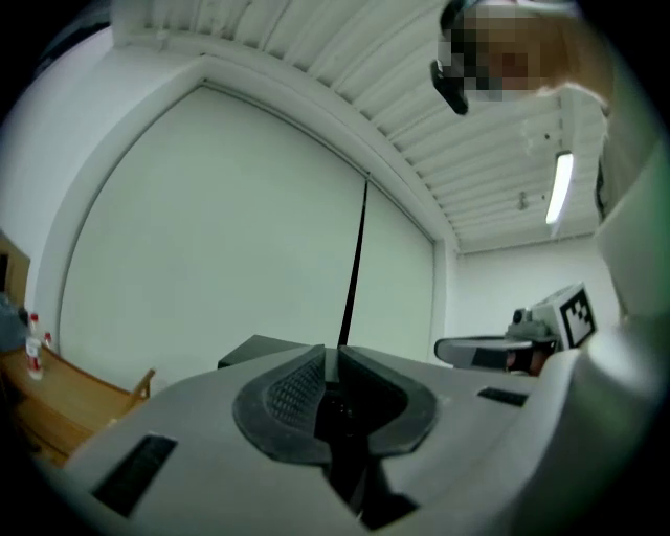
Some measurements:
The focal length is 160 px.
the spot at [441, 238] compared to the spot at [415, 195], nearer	spot at [415, 195]
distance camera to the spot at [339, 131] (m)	1.2
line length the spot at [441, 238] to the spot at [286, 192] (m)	2.7
